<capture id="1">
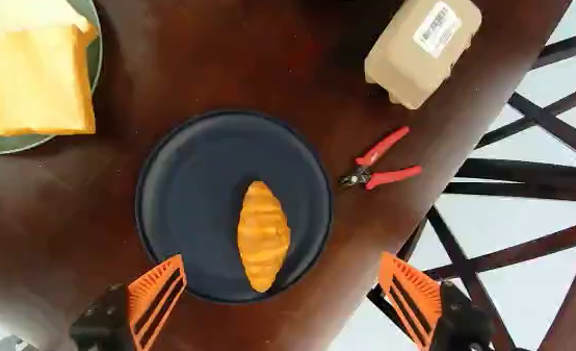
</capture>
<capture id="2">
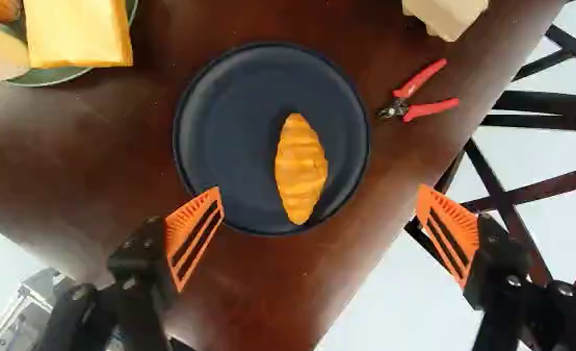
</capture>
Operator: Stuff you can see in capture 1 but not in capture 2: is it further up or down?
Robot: Up.
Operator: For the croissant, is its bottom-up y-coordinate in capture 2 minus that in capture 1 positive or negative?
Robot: Positive.
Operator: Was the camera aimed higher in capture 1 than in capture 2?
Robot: Yes.
